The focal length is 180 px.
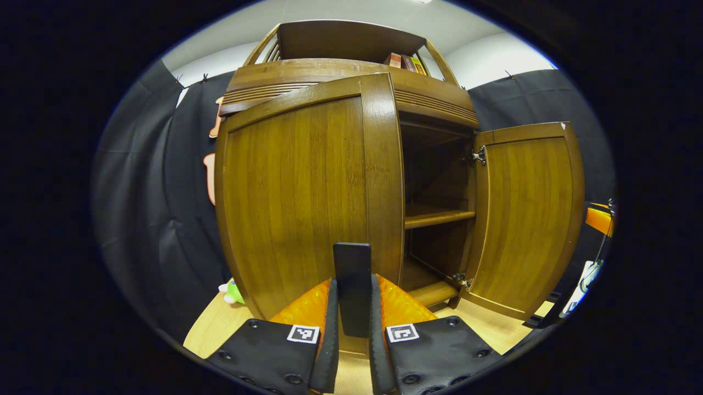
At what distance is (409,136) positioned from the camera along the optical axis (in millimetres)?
399

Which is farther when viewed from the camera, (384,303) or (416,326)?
(384,303)

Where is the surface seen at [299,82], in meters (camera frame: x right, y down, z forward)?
(-0.087, -0.223, 0.222)

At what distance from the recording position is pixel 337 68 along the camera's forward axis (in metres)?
0.23

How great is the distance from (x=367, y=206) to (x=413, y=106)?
25.2cm

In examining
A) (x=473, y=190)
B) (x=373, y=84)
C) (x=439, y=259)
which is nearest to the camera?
(x=373, y=84)

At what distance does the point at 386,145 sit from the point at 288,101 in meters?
0.13

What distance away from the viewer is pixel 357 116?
158 millimetres

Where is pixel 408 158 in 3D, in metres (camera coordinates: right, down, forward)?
(0.223, -0.180, 0.639)

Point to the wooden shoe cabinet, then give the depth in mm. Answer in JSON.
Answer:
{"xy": [330, 69], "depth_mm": 231}

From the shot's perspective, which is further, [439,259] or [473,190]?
[439,259]

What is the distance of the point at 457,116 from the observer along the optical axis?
297mm

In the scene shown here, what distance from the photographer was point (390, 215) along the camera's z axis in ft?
0.53

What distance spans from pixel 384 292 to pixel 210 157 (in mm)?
911

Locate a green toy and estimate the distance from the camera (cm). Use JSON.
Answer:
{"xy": [233, 292], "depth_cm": 43.6}

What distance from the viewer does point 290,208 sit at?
183mm

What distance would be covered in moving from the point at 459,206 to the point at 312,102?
446 millimetres

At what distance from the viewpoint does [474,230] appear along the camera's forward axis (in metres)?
0.36

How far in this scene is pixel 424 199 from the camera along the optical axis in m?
0.58

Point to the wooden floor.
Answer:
(215, 328)

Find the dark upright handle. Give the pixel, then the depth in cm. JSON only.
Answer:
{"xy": [352, 263], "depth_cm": 12.3}
